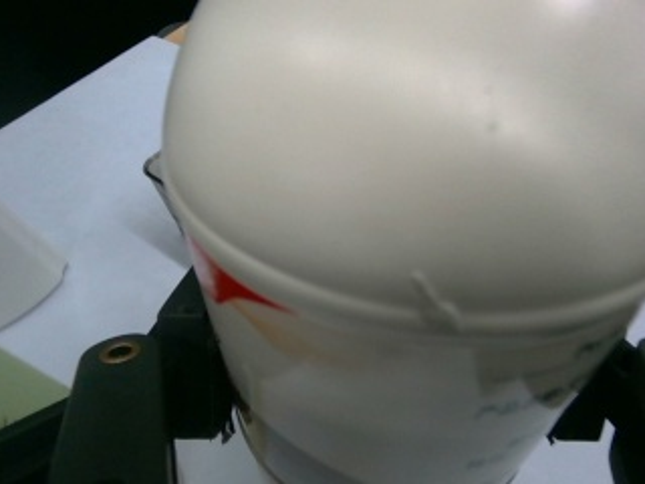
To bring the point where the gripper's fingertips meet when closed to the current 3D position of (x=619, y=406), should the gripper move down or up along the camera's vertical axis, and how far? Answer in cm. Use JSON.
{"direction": "down", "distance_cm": 1.9}

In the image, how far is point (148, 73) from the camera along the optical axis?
50.0 cm

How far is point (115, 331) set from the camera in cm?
31.7

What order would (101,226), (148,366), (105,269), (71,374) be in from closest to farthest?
(148,366) → (71,374) → (105,269) → (101,226)

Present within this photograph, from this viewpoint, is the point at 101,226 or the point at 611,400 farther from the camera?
the point at 101,226

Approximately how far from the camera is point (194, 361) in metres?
0.077

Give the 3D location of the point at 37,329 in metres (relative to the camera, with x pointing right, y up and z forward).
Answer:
(-0.209, -0.064, 0.322)

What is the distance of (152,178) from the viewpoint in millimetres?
301

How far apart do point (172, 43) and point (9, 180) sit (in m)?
0.247

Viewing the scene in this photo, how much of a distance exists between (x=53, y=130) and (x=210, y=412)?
0.477 m

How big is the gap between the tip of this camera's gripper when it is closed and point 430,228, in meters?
0.065

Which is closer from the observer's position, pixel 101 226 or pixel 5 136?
pixel 101 226

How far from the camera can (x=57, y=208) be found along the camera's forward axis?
38.9cm

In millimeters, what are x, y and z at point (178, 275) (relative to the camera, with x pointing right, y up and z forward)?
(-112, -26, 342)

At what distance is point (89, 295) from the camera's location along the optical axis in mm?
336

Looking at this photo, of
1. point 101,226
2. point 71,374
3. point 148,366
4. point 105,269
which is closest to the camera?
point 148,366

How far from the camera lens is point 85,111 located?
18.34 inches

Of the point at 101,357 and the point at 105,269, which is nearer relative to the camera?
the point at 101,357

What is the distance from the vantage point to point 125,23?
3.927ft

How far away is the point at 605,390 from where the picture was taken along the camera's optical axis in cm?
7.5

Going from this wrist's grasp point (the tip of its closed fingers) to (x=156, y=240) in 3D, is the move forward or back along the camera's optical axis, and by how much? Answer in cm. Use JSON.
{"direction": "forward", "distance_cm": 25.1}

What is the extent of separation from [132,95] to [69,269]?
0.222 metres

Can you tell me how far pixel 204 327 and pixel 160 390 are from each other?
16 mm

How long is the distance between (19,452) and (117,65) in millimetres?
543

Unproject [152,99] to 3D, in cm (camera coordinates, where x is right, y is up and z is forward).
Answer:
(-18.3, 15.3, 47.3)

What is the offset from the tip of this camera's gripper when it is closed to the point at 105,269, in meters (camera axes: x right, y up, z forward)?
(-0.183, -0.013, 0.237)
